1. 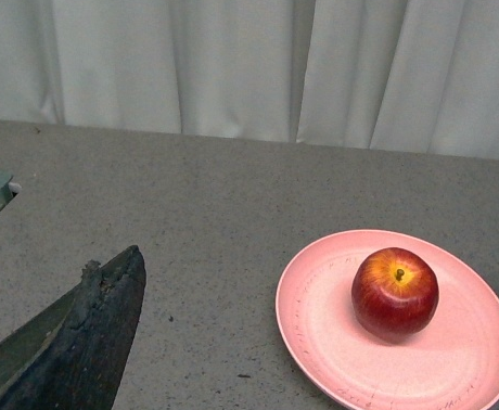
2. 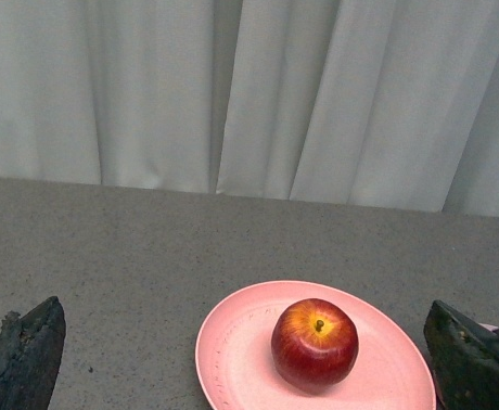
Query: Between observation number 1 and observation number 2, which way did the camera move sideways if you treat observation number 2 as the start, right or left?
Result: left
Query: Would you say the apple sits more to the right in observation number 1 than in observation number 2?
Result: yes
